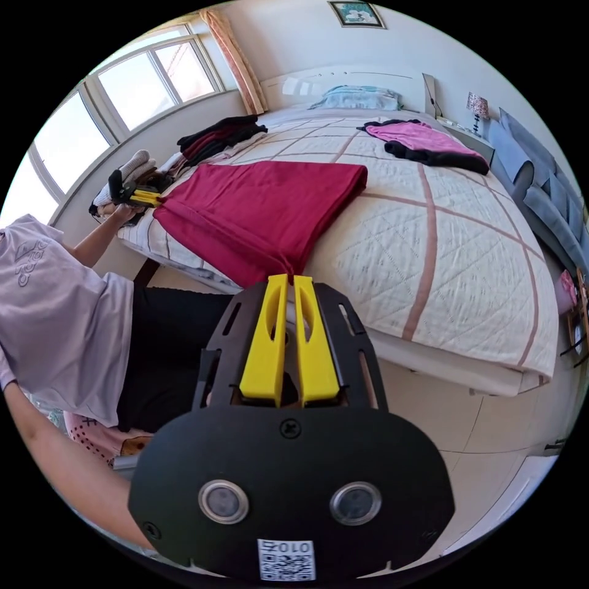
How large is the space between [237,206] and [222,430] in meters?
0.318

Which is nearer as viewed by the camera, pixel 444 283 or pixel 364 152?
pixel 444 283

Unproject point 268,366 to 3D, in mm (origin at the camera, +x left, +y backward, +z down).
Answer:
(11, -67, 28)

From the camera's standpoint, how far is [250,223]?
23.6 centimetres

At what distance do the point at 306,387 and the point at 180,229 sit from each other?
1.267 feet

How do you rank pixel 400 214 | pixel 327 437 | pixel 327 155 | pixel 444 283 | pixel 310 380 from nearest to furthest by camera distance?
pixel 327 437
pixel 310 380
pixel 444 283
pixel 400 214
pixel 327 155

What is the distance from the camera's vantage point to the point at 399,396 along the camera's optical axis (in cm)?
55.2

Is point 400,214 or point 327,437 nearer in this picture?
point 327,437

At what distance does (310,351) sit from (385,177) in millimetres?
317

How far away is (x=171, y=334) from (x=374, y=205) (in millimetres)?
416

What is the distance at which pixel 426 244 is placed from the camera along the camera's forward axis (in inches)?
6.01

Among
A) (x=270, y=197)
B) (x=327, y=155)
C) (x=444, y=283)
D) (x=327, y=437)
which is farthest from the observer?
(x=327, y=155)

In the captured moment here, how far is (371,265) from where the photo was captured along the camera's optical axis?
17.4cm

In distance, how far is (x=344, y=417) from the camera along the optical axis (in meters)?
0.047

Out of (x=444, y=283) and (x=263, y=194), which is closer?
(x=444, y=283)

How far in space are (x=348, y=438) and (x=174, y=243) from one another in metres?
0.490

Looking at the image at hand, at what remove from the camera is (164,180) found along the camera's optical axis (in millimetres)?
571

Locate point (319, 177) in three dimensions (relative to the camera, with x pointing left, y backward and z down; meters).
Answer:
(-0.041, -0.235, -0.199)

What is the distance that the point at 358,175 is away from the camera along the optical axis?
0.653 feet

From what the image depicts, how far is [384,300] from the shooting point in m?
0.172

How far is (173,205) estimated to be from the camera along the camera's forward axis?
31.8 cm

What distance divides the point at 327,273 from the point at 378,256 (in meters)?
0.061

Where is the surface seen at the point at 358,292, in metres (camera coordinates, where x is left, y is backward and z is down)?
(-0.073, -0.185, -0.008)
